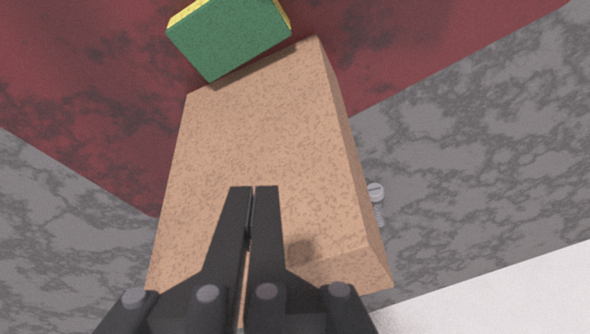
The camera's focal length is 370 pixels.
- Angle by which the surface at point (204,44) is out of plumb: 90 deg
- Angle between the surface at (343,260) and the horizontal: 0 deg
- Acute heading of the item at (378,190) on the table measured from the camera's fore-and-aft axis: 11 deg
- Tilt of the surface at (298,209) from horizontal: 90 deg
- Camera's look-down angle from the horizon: 44 deg
